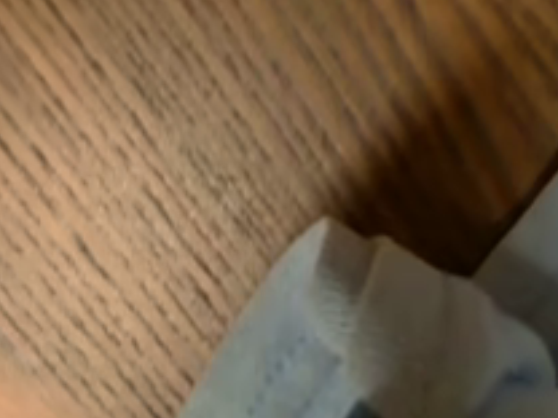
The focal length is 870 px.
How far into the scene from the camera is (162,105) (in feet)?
0.429

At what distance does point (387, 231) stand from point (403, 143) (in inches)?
0.55

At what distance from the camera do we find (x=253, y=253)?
13.7 cm

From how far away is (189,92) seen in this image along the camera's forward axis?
0.129 m

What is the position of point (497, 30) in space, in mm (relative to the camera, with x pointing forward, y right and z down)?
(114, 30, -24)

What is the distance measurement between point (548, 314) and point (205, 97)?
5.9cm

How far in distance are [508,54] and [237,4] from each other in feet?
0.125

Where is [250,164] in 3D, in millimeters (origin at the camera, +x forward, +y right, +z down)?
(131, -4, -7)

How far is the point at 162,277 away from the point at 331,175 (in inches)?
1.28

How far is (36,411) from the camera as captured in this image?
0.158 meters

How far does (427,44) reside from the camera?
0.117m

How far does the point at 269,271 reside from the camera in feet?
0.450

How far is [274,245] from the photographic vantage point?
13.5 centimetres

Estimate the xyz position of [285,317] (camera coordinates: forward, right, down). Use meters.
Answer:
(0.134, 0.002, 0.016)

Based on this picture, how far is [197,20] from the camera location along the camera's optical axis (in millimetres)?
124

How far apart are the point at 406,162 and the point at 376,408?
43mm

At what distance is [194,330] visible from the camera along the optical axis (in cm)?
14.5
